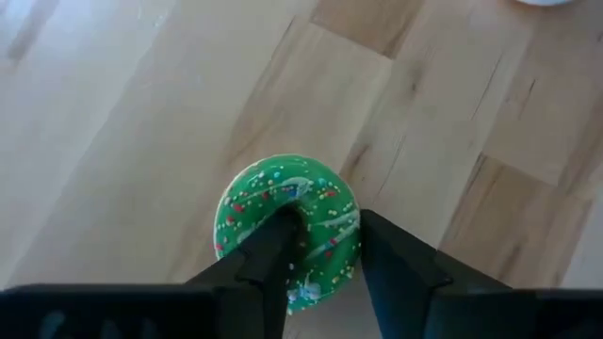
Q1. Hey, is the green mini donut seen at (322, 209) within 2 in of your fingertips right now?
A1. yes

